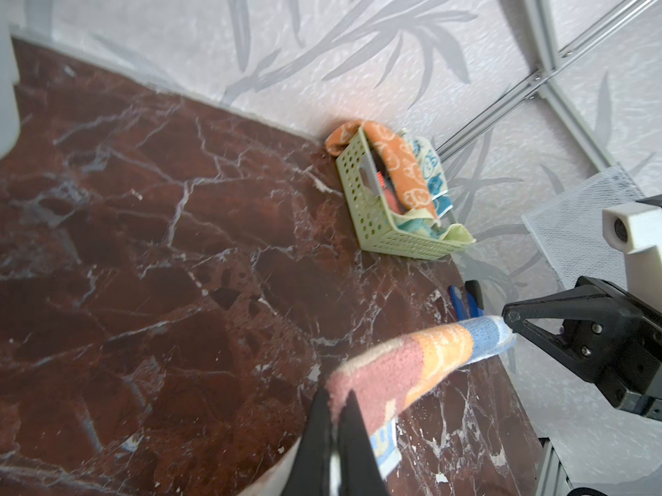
Operator: Which is closer to where the photo was taken from, the green basket at (x=371, y=215) or the point at (x=205, y=157)? Answer in a sentence.
Robot: Between the green basket at (x=371, y=215) and the point at (x=205, y=157), the one that comes first in depth is the point at (x=205, y=157).
Operator: the depth at the point at (x=421, y=363)? A rough figure will do. Answer in a sentence.
Robot: Along the camera's viewing axis, the point at (x=421, y=363) is 144 millimeters out.
Operator: Now find how far the point at (x=32, y=153) is from the green basket at (x=371, y=215). A rough figure will do. Answer in a sentence.
Robot: The real-world distance between the green basket at (x=371, y=215) and the point at (x=32, y=153) is approximately 397 millimeters.
Operator: Which would the camera see as farther away: the point at (x=401, y=77) or the point at (x=259, y=465)? Answer in a sentence.
Robot: In terms of distance to the camera, between the point at (x=401, y=77) and the point at (x=259, y=465) the larger belongs to the point at (x=401, y=77).
